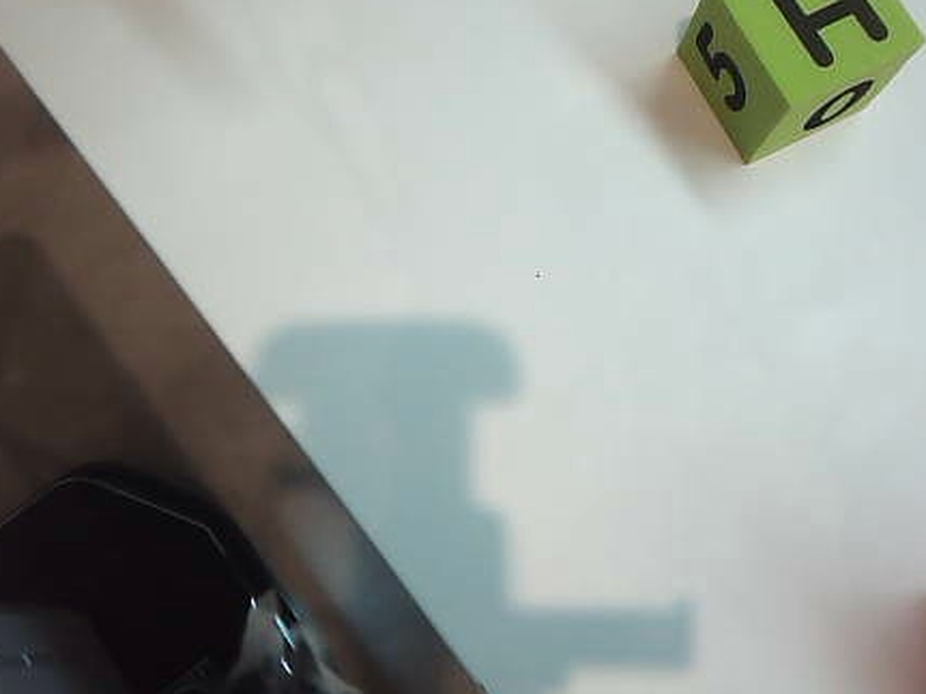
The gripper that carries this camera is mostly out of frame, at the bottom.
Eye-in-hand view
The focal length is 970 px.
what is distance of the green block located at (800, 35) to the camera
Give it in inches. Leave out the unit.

12.5

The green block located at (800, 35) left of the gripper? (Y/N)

N

